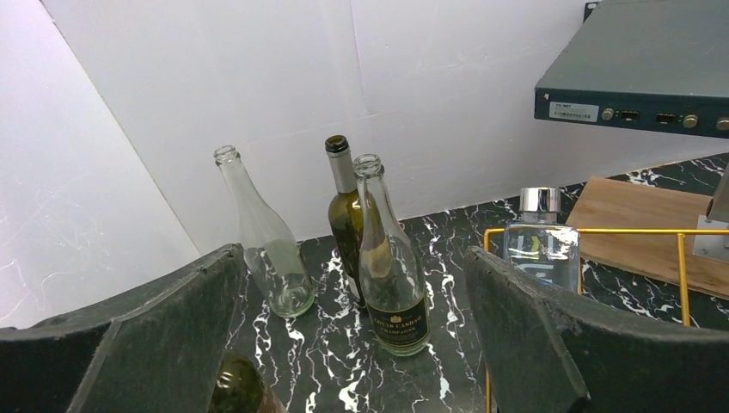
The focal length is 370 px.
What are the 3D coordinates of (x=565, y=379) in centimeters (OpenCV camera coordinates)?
(4.4, 3.6, 7.8)

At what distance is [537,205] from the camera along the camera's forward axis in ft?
1.083

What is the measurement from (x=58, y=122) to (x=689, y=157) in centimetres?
109.5

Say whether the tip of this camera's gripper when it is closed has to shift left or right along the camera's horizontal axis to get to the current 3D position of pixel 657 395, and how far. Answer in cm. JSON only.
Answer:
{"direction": "right", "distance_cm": 4.9}

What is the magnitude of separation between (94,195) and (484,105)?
0.638 meters

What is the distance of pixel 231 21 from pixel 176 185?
0.314 meters

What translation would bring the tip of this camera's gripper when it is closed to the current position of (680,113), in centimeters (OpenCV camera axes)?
(31.4, -11.1, 20.5)

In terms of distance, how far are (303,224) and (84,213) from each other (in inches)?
14.51

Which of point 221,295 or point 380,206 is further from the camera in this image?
point 380,206

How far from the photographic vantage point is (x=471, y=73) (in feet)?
2.029

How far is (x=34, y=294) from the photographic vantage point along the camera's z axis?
42.2 centimetres

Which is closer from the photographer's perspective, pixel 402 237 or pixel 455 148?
pixel 402 237

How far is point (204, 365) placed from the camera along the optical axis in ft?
0.371

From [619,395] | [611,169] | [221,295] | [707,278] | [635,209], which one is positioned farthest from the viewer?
[611,169]

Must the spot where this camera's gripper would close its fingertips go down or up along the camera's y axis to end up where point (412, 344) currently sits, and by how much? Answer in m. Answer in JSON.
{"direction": "down", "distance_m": 0.163}

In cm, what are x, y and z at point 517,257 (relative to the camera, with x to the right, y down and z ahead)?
(14.1, 4.2, 32.9)

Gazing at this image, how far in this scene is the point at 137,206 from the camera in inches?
24.60

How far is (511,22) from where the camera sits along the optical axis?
0.580 meters

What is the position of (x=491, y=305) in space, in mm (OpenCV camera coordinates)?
(43, 31, 120)

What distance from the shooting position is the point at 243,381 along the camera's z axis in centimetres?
32.8

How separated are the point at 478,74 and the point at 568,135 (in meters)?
0.225

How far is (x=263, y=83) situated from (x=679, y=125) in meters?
0.543

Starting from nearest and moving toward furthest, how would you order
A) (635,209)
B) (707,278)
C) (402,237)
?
1. (402,237)
2. (707,278)
3. (635,209)

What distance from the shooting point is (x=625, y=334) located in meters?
0.062

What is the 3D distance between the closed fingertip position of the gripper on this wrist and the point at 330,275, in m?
0.542

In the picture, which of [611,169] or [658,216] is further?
[611,169]

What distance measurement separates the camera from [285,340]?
1.919 ft
